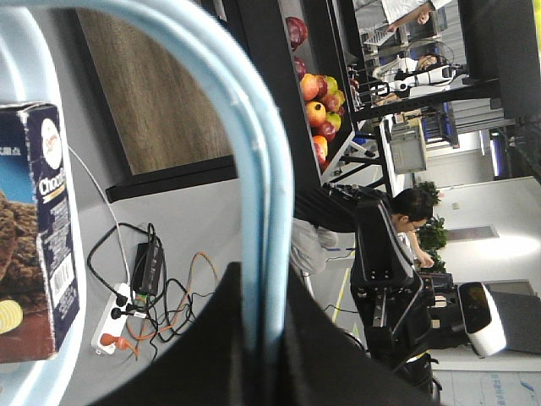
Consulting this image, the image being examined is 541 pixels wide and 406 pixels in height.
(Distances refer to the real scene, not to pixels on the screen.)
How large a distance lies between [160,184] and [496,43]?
3.565 feet

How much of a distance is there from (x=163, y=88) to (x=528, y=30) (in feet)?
3.40

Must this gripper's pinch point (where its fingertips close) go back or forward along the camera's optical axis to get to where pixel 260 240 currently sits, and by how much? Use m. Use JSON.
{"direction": "back", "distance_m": 0.033}

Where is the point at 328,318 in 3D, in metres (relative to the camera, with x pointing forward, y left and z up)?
(0.085, -0.014, -0.027)

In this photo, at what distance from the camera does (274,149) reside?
8.4cm

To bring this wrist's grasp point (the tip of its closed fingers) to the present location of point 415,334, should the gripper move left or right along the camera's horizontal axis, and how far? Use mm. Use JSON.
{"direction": "right", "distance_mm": 138}

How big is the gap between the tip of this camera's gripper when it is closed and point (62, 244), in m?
0.13

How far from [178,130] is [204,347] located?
3.919ft

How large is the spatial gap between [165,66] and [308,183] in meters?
0.53

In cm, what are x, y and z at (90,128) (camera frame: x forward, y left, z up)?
(131.8, 53.3, 17.6)

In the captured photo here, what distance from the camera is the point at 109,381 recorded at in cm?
131.2

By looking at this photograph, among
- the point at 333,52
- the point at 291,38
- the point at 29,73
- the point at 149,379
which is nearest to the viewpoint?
the point at 149,379

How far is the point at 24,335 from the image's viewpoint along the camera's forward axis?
19.1 centimetres

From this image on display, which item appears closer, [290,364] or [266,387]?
[290,364]

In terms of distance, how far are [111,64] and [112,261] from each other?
617 millimetres

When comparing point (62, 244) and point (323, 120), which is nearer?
point (62, 244)

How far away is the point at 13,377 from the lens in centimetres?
20.9

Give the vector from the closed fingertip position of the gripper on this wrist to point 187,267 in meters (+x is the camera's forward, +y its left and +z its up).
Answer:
(1.712, 0.322, -0.333)

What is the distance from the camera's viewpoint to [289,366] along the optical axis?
73 millimetres

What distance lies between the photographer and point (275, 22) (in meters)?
0.99

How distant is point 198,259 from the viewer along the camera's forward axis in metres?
1.93

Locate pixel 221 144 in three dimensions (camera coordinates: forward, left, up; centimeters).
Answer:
(120.5, 11.4, 11.8)

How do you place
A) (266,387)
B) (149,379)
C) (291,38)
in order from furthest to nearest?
(291,38), (266,387), (149,379)

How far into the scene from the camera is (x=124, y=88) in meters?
1.25

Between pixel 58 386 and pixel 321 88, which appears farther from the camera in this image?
pixel 321 88

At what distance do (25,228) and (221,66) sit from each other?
0.473 ft

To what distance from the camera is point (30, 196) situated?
18.0cm
